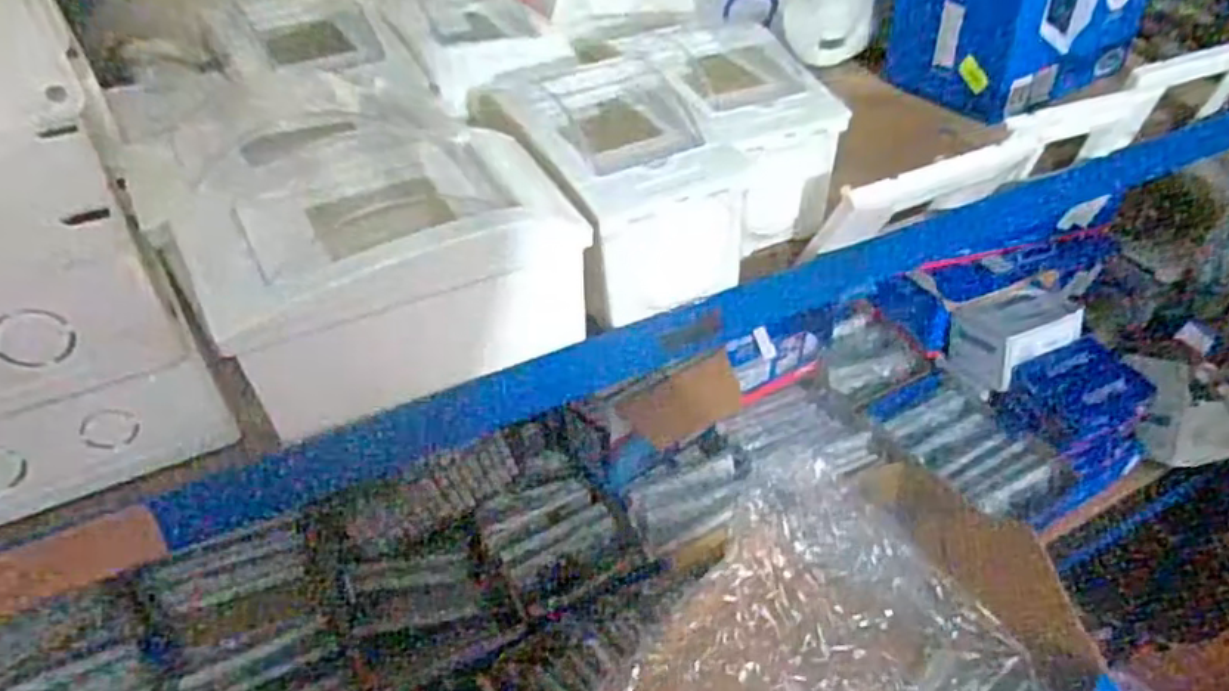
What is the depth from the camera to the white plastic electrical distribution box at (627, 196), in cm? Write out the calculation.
Edge pixels: (565, 64), (702, 300)
True span across the view ~ 11.8 cm
Span in pixels = sqrt((702 - 565)**2 + (300 - 64)**2) = 273 px
Focal length ~ 860 px
Distance from the camera = focal length * true span / span in pixels = 860 * 11.8 / 273 = 37.2 cm
